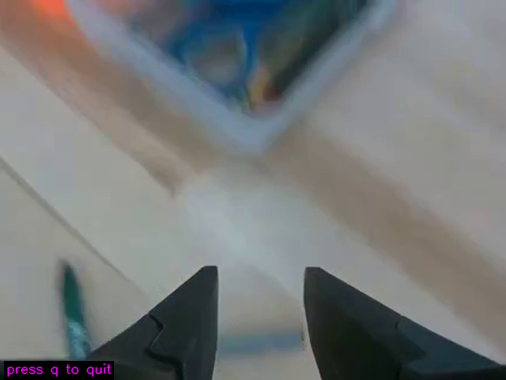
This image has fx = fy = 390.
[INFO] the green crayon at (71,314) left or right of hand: Left
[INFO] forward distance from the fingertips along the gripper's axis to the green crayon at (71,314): 1.8 in
